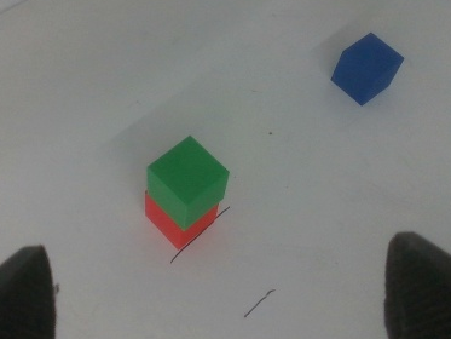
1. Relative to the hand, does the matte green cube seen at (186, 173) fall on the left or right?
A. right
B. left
B
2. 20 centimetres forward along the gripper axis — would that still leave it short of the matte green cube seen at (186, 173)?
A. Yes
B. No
A
